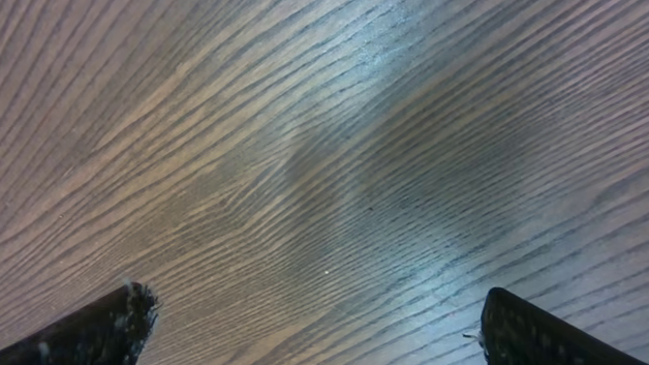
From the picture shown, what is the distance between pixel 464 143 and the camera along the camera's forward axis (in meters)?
0.162

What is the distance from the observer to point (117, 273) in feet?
0.781

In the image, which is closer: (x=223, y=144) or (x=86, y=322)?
(x=86, y=322)

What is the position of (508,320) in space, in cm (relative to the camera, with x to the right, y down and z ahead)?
(4.6, 3.4, 8.3)

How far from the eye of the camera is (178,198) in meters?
0.208

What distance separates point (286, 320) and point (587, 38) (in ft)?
0.704

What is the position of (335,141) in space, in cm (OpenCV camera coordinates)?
(0.6, -2.2, 17.6)

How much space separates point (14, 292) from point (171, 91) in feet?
0.759

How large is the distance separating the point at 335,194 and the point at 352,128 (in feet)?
0.123

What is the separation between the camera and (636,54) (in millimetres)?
137

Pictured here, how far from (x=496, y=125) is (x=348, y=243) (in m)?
0.097

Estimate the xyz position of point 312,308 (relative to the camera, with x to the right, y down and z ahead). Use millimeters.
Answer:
(-7, 79, 209)

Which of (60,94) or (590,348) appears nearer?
(590,348)

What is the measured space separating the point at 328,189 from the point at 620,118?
0.446ft

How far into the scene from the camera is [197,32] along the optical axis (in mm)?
175

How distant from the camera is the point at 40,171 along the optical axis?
0.744 ft

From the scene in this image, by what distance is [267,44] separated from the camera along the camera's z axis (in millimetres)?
169

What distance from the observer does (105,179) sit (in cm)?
21.6

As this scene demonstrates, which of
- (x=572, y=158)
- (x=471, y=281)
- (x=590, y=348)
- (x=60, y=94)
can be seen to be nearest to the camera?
(x=590, y=348)

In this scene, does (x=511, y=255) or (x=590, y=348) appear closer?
(x=590, y=348)

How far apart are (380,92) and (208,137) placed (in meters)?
0.100

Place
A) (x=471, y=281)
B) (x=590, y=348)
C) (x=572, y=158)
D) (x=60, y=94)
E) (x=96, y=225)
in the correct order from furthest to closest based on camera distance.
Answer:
(x=96, y=225)
(x=60, y=94)
(x=471, y=281)
(x=572, y=158)
(x=590, y=348)

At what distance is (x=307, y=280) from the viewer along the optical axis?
204 mm
